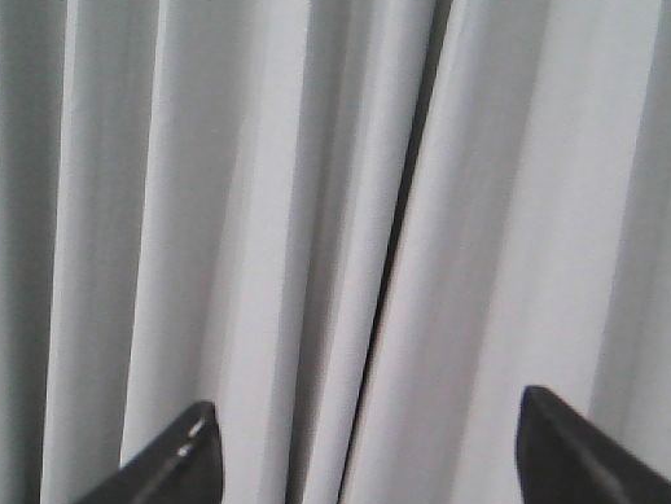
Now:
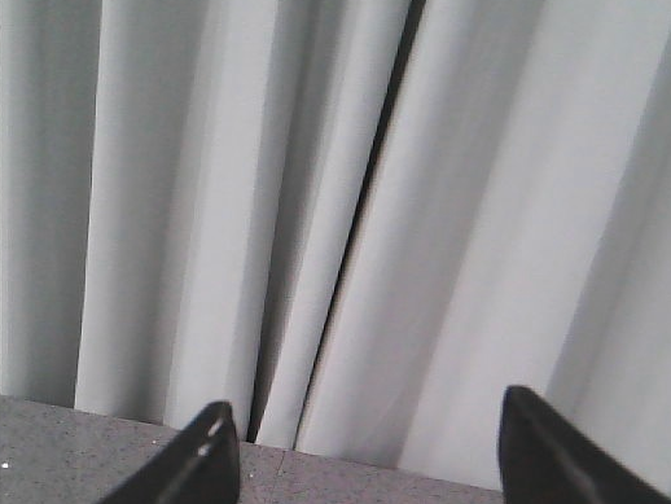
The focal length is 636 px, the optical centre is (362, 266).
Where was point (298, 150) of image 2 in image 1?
[321, 270]
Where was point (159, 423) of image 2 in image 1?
out of view
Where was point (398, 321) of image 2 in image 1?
[422, 426]
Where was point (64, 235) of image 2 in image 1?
[108, 360]
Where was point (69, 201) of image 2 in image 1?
[115, 329]
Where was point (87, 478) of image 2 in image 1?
out of view
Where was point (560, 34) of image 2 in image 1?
[545, 156]
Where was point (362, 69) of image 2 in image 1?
[373, 195]
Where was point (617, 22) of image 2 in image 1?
[593, 143]
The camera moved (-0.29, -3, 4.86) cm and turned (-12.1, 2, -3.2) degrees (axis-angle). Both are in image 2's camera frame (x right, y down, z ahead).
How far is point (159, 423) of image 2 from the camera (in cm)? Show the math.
Match in image 1: out of view, so can't triangulate
Depth by eye ~ 71.1 cm
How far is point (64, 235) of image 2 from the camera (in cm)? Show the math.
Match in image 1: (108, 360)
Lens distortion: small
Without the rotation = (108, 360) rotated by (12.1, -2, 3.2) degrees = (82, 210)
Disparity in y = 210 - 235 = -25 px
Pixels from centre = 210 - 266 = -56 px
Depth = (focal length * move down - pixels from centre * move ahead) / disparity = (636 * (-3) - (-56) * 4.86) / (-25) = (-1908 - (-272.16)) / (-25) = -1635.84 / (-25) = 65.4 cm
